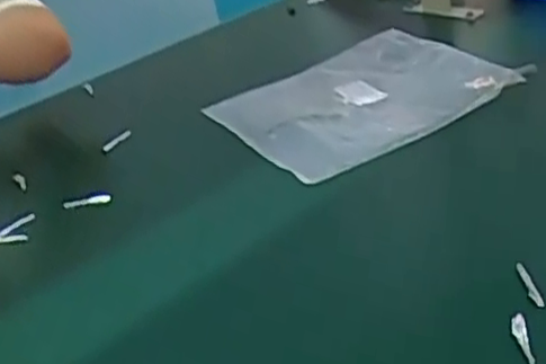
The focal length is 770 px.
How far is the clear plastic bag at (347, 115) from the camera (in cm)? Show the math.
Edge pixels: (203, 111), (531, 70)
Real size ≈ 36.9 cm
Size in pixels = sqrt((531 - 203)^2 + (111 - 70)^2) = 331 px
Distance = focal length * real size / size in pixels = 770 * 36.9 / 331 = 85.8 cm
